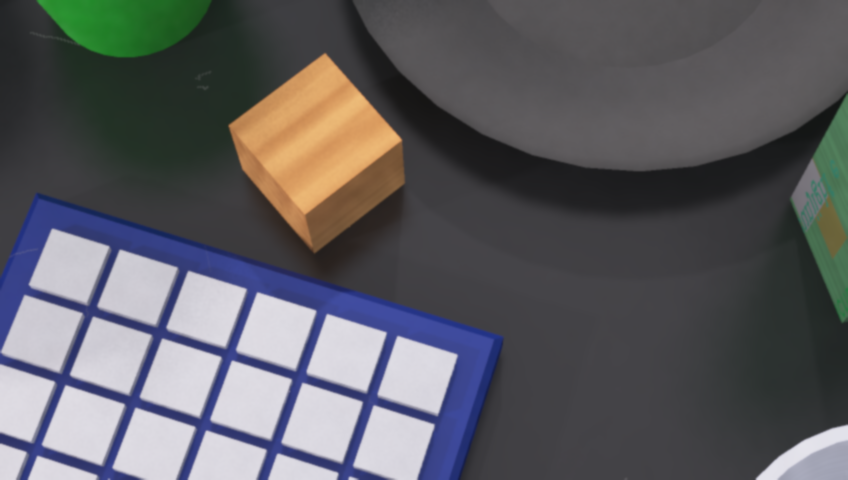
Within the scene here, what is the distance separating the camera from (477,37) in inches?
18.82

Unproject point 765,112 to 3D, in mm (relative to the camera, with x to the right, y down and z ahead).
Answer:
(91, -34, 463)

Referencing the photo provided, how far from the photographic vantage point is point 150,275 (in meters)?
0.450

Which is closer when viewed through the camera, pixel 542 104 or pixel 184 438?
pixel 184 438

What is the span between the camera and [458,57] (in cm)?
47.2

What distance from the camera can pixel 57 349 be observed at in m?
0.444

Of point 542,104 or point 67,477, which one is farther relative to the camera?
point 542,104

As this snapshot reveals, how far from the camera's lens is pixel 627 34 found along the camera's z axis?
0.484m

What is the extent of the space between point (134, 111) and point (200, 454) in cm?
10.4

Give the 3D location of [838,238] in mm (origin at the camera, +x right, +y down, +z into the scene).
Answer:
(105, 0, 441)

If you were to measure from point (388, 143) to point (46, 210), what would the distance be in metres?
0.093

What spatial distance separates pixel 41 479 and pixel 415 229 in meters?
0.118

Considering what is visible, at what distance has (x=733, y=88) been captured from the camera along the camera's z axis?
1.541ft

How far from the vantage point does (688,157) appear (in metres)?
0.456

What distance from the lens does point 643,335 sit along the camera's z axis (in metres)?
0.460

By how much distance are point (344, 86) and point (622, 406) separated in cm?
11.0

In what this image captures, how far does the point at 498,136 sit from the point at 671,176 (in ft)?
0.168

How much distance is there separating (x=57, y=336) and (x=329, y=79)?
0.315 ft

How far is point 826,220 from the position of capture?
0.446 meters

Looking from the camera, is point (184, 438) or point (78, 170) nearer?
point (184, 438)

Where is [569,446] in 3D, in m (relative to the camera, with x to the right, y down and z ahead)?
(0.038, 0.054, 0.451)
